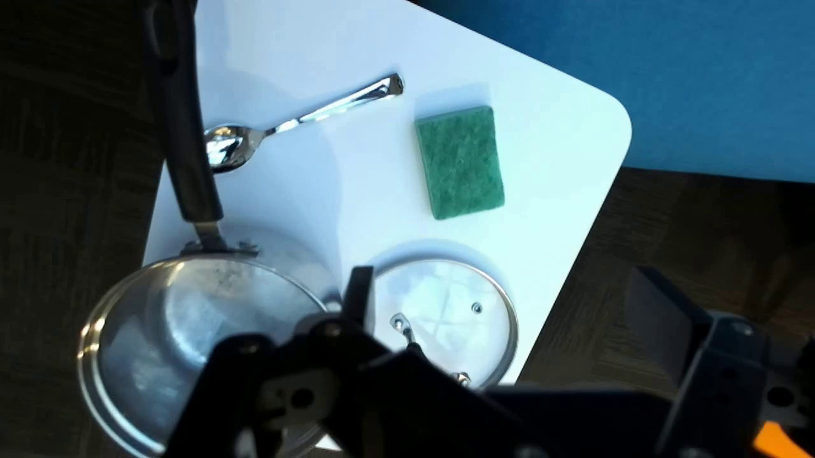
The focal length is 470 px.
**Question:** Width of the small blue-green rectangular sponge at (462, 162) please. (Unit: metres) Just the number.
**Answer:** 0.063

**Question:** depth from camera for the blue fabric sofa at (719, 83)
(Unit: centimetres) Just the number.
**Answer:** 56.3

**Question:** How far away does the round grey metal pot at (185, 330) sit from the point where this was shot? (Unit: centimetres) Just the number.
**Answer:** 37.5

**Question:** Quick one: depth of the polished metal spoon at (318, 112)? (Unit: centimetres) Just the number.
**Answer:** 35.8

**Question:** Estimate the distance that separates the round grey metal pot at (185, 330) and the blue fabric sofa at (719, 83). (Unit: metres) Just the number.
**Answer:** 0.637

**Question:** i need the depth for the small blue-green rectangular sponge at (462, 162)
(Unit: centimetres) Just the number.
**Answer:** 38.4

